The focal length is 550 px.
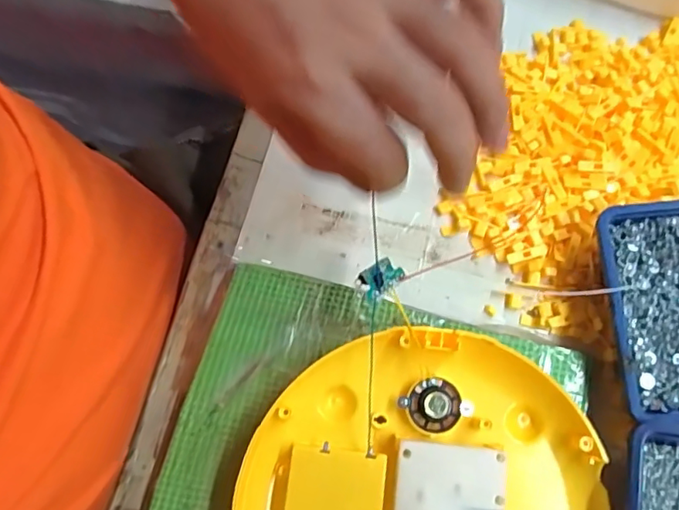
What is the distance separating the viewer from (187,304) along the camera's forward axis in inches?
13.26

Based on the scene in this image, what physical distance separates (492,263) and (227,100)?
1.688ft

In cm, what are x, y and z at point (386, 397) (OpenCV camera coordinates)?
(2.6, 7.7, 29.3)

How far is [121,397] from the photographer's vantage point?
29.0cm

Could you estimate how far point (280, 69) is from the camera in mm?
210

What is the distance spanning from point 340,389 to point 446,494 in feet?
0.257

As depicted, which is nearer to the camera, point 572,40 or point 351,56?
point 351,56

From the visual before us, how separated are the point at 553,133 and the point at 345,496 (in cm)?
25.3

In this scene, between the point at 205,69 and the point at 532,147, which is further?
the point at 205,69

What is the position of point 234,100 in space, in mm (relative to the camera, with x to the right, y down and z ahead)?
(-135, -200, 738)

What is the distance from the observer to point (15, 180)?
25.0cm

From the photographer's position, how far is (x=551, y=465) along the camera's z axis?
283mm

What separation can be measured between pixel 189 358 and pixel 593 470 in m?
0.231

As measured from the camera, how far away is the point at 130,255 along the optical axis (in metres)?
0.331

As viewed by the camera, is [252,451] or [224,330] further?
[224,330]

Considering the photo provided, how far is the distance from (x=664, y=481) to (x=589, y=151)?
195mm

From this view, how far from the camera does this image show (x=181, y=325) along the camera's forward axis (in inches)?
13.13

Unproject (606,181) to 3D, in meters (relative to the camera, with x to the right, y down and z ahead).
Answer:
(0.166, -0.046, 0.334)

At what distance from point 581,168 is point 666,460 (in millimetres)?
175

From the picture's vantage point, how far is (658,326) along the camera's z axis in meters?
0.292

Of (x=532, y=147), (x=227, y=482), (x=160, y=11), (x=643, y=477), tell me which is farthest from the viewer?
(x=160, y=11)

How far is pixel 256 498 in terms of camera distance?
273 mm

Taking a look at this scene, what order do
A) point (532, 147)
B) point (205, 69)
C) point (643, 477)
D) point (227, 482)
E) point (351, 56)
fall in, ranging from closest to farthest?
point (351, 56)
point (643, 477)
point (227, 482)
point (532, 147)
point (205, 69)
